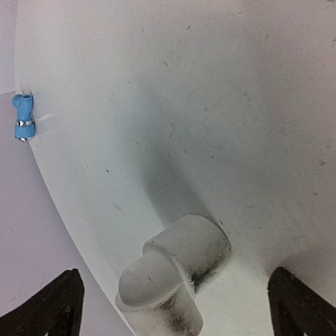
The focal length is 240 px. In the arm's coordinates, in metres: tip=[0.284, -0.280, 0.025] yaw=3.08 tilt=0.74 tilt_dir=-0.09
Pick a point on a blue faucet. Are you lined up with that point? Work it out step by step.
Blue faucet: at (21, 116)
Spot straight below the gripper: (180, 284)
Gap right in the image ≈ -0.378 m
Gap up in the image ≈ 0.021 m
Image right, in the arm's axes = (cos(yaw), sin(yaw)) = (cos(3.08), sin(3.08)) = (-0.998, 0.062)
Image up, in the arm's axes = (-sin(yaw), cos(yaw)) = (-0.062, -0.998)
Move = gap right · image right + gap up · image up = -0.378 · (-0.998, 0.062) + 0.021 · (-0.062, -0.998) = (0.376, -0.044) m
Goal = tip + move = (0.284, -0.280) + (0.376, -0.044) = (0.660, -0.324) m
Distance to move = √(0.376² + (-0.044)²) = 0.379 m
Lined up (within 0.02 m)? 0.379 ≥ 0.02, so no
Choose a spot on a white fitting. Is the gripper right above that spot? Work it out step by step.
White fitting: at (187, 246)
Spot straight below the gripper: (180, 284)
Gap right in the image ≈ -0.008 m (measured parallel to the ground, though from here the point appears right of the landing spot)
Gap up in the image ≈ 0.010 m
Image right, in the arm's axes = (cos(yaw), sin(yaw)) = (cos(3.08), sin(3.08)) = (-0.998, 0.062)
Image up, in the arm's axes = (-sin(yaw), cos(yaw)) = (-0.062, -0.998)
Move = gap right · image right + gap up · image up = -0.008 · (-0.998, 0.062) + 0.010 · (-0.062, -0.998) = (0.007, -0.010) m
Goal = tip + move = (0.284, -0.280) + (0.007, -0.010) = (0.291, -0.290) m
Distance to move = √(0.007² + (-0.010)²) = 0.012 m
Lined up (within 0.02 m)? 0.012 < 0.02, so yes
